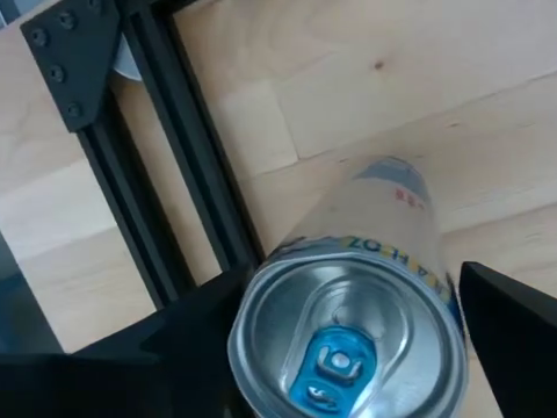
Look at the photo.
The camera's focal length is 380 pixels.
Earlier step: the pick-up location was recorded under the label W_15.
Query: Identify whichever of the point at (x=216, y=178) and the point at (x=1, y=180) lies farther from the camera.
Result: The point at (x=1, y=180) is further away.
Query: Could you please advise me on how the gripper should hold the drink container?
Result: Grip it gently around its sides and keep it upright, so that it isn't dented or spilled.
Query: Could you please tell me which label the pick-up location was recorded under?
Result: W_15
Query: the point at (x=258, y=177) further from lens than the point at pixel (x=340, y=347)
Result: yes
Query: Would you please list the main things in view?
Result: A can, gripper fingers, black metal bars, wooden surface
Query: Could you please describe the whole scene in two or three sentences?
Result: A drink can with a silver top and a blue pull tab is seen from above, between dark gripper fingers. Beneath it is a pale wooden surface made of planks. On the left are black metal bars joined by a bolted plate.
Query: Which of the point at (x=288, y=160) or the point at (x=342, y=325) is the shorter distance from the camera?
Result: That's the point at (x=342, y=325).
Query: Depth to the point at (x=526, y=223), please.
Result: Around 7.3 inches.
